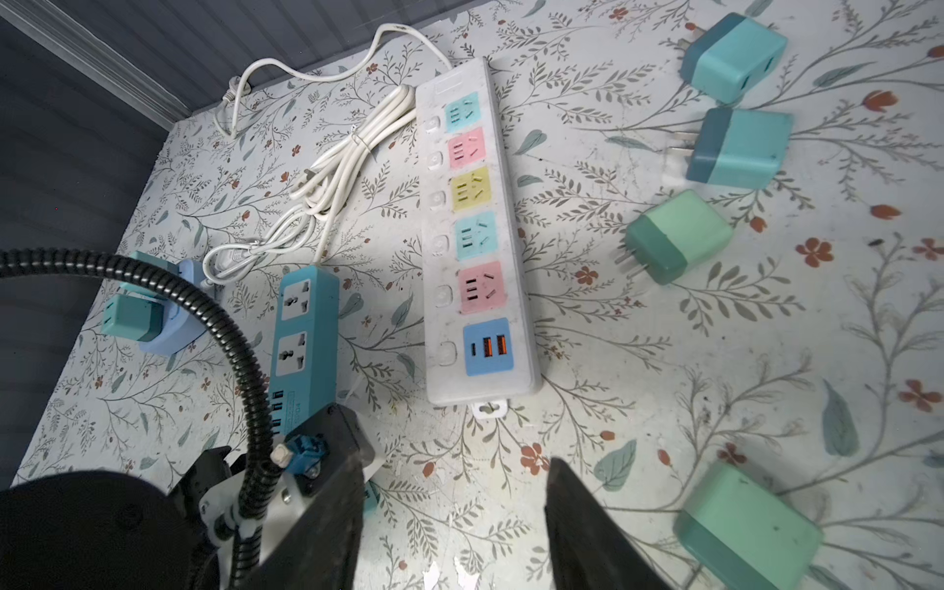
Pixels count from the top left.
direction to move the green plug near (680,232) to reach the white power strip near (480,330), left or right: left
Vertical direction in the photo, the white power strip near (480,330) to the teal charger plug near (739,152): up.
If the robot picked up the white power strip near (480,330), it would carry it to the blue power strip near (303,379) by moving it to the left in the frame.
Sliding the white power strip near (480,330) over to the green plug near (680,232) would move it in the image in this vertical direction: up.
